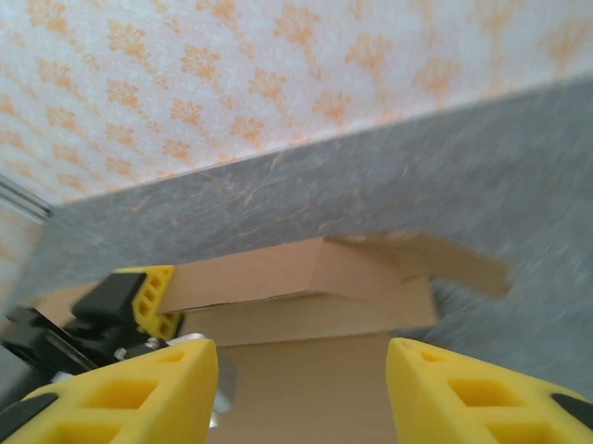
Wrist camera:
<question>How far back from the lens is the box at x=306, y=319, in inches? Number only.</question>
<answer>15.4</answer>
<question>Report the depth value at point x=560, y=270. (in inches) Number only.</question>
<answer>12.7</answer>
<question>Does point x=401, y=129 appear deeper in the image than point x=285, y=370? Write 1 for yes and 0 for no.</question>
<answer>1</answer>
